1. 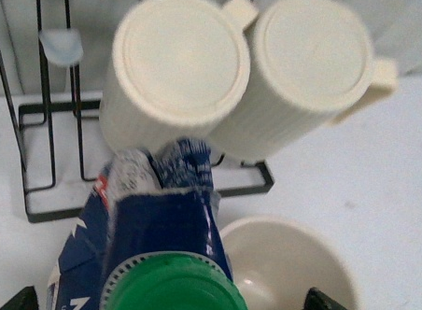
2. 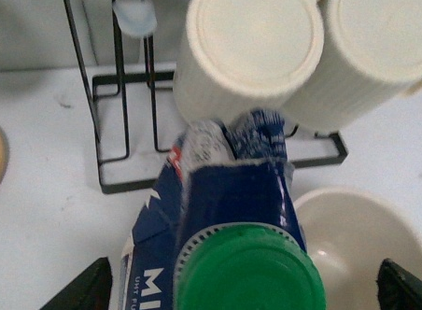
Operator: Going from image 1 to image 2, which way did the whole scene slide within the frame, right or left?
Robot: right
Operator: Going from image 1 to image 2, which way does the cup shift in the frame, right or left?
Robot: right
